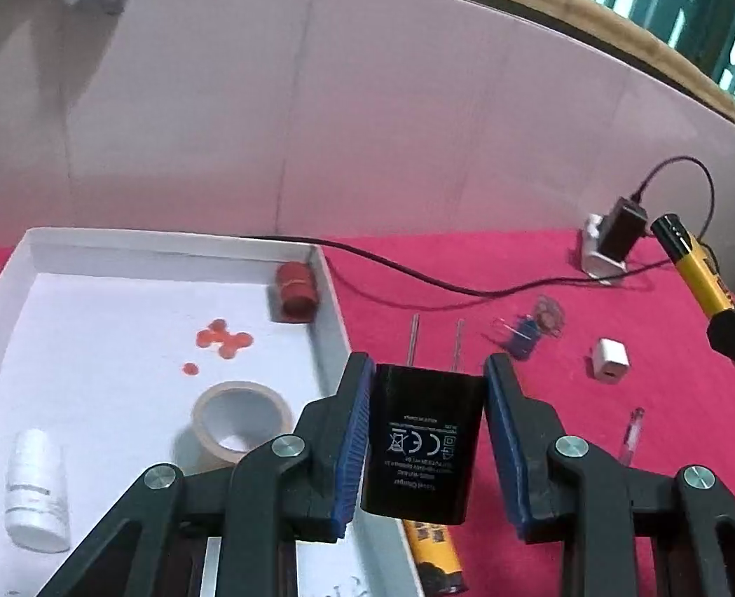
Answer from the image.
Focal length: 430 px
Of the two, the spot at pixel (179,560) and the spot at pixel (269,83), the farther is the spot at pixel (269,83).
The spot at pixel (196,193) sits 346 millimetres from the camera.
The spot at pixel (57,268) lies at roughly 287 millimetres from the camera.
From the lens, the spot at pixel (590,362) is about 353 millimetres away.
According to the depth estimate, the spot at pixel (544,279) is 434 millimetres from the camera.
